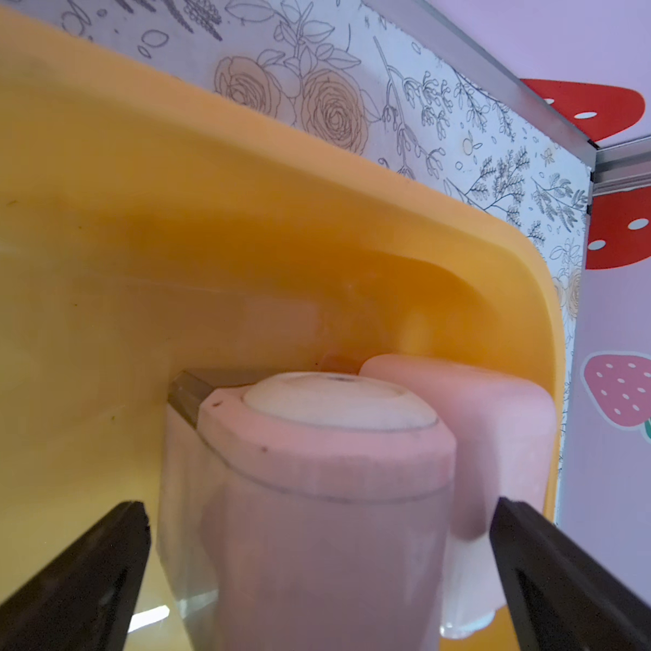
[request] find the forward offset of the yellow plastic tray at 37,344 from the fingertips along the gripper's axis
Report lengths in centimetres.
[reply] Something like 3.0 cm.
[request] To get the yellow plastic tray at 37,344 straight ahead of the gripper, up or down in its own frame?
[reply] In the gripper's own frame, pointing straight at the yellow plastic tray at 37,344 requires the gripper to move up.
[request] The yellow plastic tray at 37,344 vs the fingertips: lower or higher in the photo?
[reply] The yellow plastic tray at 37,344 is higher in the photo.
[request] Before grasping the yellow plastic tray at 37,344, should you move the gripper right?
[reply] No
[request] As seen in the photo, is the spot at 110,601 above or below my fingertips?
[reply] The spot at 110,601 appears below the fingertips in the photo.
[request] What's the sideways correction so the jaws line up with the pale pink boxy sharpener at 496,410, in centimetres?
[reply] Roughly 5.0 cm right for the pale pink boxy sharpener at 496,410.
